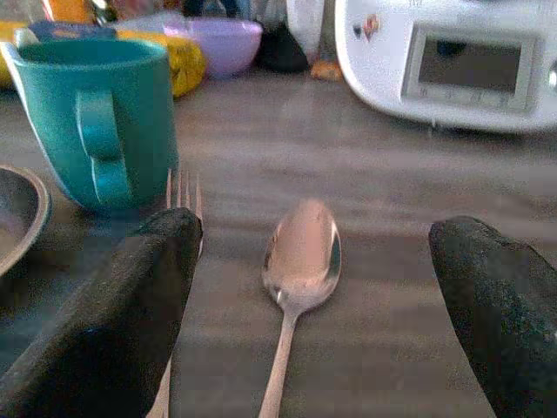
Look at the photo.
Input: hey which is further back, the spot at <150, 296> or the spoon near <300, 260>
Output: The more distant is the spoon near <300, 260>.
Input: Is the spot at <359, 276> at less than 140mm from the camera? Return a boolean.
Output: false
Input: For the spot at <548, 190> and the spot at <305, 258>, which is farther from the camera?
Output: The spot at <548, 190> is deeper.
